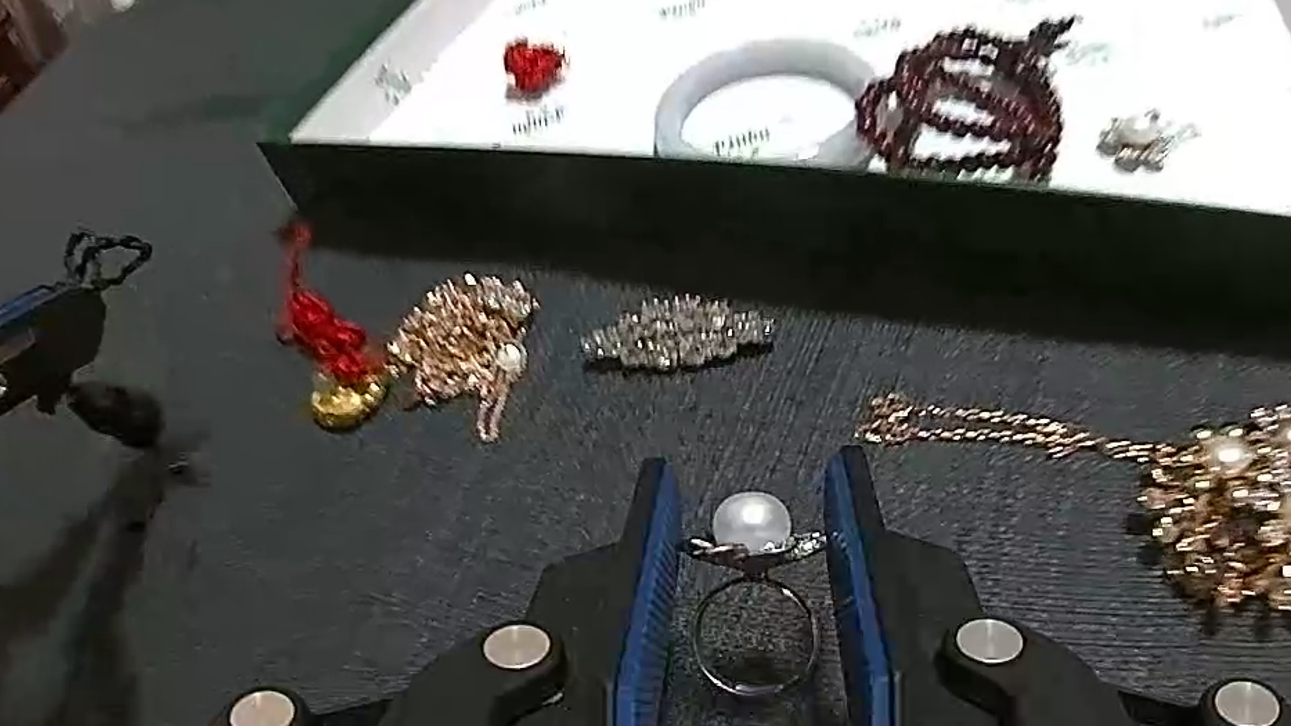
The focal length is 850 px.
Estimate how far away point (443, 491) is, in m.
0.179
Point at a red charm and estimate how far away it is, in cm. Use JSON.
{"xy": [536, 62], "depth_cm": 27.7}
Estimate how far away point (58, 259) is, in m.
0.277
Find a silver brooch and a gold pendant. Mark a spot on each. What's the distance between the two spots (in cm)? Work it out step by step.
Silver brooch: pixel (681, 332), depth ≈ 19.4 cm
Gold pendant: pixel (332, 343), depth ≈ 20.3 cm
Difference in the image plane ≈ 9.4 cm
Depth difference = 20.3 − 19.4 = 0.9 cm
Distance = √(difference in the image plane² + depth difference²) = √(9.4² + 0.9²) = 9.4 cm
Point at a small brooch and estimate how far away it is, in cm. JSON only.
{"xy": [1142, 141], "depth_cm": 21.6}
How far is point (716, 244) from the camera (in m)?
0.205
